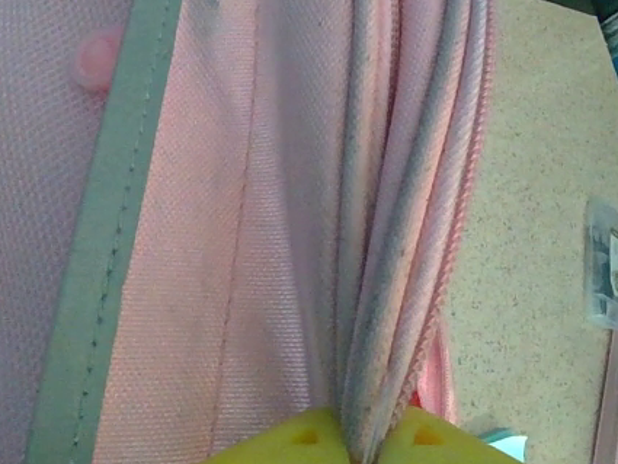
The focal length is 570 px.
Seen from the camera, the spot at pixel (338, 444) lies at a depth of 3.0 in.
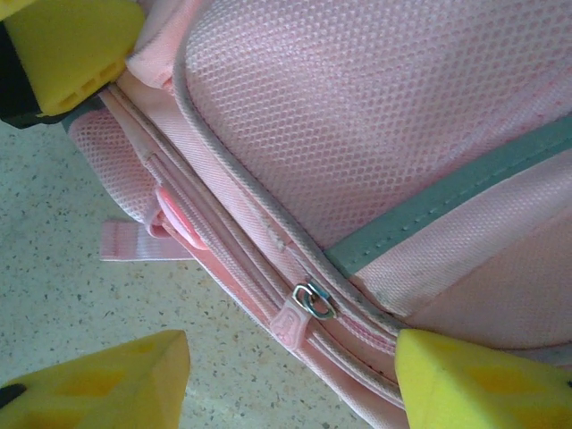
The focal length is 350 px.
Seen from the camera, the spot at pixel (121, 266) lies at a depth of 9.0 in.
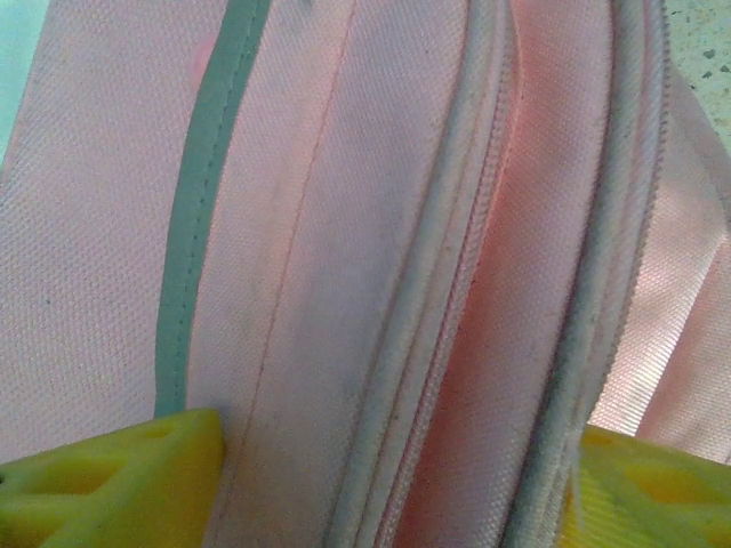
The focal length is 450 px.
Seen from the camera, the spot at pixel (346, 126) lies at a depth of 3.6 in.
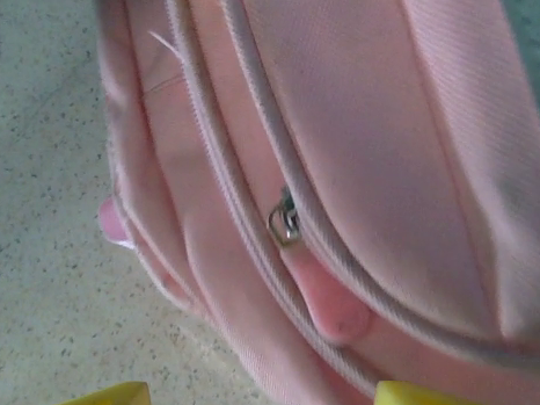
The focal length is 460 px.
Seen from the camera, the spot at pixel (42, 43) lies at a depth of 11.7 in.
